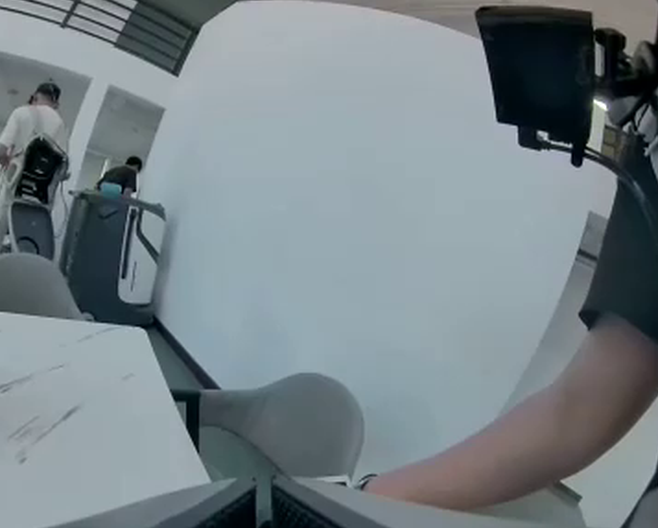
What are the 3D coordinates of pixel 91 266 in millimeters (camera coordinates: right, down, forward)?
(-1665, -71, 1554)

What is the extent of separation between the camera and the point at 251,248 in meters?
1.579

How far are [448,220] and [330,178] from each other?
58.8 centimetres

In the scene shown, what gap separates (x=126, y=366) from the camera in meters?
0.386

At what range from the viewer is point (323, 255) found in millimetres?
1313

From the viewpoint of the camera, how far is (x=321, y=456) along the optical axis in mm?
574

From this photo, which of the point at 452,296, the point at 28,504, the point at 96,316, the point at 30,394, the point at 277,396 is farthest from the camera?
the point at 96,316

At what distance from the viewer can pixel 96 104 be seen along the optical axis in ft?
7.535

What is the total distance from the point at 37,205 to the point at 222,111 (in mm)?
1528

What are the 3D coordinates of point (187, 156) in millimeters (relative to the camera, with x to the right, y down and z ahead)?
(-1183, -1007, 2254)

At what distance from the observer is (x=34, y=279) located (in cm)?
54.9

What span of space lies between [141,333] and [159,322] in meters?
1.832

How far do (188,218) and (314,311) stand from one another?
4.612ft

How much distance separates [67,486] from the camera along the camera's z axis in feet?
0.453

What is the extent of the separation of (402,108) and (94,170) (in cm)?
686.6

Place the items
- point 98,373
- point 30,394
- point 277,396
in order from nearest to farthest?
point 30,394 < point 98,373 < point 277,396

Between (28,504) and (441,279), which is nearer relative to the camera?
(28,504)

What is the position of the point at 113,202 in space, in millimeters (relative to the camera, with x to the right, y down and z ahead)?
(-1435, -511, 1590)

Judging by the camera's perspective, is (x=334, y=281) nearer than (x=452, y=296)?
No

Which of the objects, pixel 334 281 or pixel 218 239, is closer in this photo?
pixel 334 281

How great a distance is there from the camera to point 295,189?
1.486 meters

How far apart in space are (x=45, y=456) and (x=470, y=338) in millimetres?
1118

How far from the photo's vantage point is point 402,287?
1.097 meters
